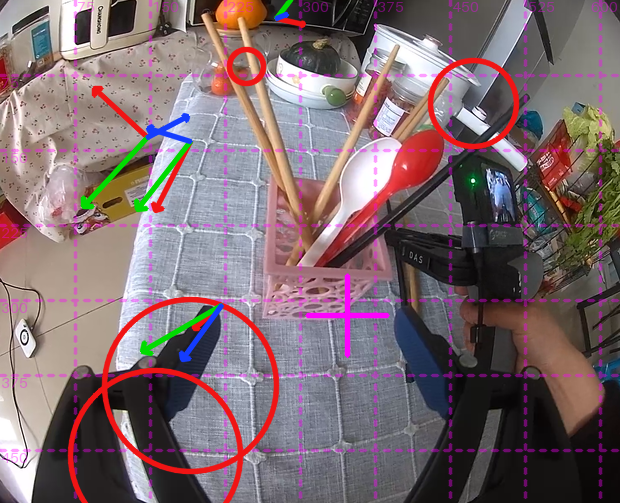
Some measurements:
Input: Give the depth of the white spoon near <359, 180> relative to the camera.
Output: Depth: 15.7 centimetres.
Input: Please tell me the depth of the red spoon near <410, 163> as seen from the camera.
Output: Looks like 13.9 centimetres.
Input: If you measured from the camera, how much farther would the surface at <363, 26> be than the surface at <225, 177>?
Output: The surface at <363, 26> is farther by 17.8 centimetres.
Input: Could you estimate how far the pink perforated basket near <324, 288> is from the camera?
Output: Maybe 17.0 centimetres.
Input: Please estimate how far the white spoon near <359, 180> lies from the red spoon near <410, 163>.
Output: It comes to 3.4 centimetres.
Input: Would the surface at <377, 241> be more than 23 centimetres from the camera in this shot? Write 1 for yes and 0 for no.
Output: 0
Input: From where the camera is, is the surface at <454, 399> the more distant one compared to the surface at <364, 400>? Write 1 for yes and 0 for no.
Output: 0
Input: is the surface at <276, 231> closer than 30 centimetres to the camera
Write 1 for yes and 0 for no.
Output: 1
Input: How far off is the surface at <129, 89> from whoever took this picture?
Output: 34.5 centimetres.
